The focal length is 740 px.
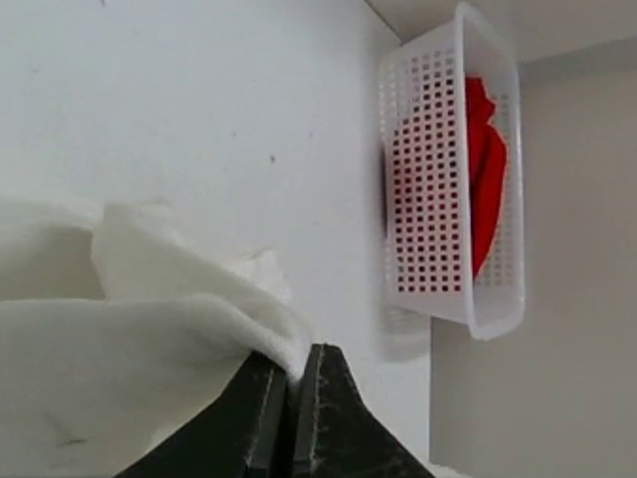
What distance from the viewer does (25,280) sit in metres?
0.388

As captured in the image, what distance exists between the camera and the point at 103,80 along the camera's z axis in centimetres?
44.8

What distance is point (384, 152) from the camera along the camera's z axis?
2.692ft

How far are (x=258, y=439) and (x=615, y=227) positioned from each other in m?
0.919

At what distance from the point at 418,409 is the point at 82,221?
1.846 feet

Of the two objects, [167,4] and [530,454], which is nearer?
[167,4]

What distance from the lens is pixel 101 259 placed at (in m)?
0.398

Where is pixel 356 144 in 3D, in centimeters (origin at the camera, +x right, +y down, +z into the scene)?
(3.9, -9.5, 76.0)

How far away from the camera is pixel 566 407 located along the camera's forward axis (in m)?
0.911

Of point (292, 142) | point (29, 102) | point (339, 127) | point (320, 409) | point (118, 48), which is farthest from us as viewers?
point (339, 127)

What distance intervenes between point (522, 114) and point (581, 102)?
77 mm

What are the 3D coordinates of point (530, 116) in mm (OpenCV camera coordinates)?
(287, -166, 1011)

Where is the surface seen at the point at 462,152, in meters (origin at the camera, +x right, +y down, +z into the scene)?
(0.146, -0.087, 0.756)

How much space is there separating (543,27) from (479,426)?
49.9 cm

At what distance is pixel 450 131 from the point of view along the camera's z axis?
2.518 feet

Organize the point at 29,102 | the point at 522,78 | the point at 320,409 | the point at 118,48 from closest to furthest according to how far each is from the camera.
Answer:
1. the point at 320,409
2. the point at 29,102
3. the point at 118,48
4. the point at 522,78

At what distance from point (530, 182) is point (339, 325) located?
420 millimetres

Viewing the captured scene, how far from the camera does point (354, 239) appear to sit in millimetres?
744

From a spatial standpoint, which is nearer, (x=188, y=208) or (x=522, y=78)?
(x=188, y=208)

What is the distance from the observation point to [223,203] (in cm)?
55.0

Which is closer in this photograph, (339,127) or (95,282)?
(95,282)

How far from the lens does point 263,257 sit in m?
0.575

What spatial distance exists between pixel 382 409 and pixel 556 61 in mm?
539
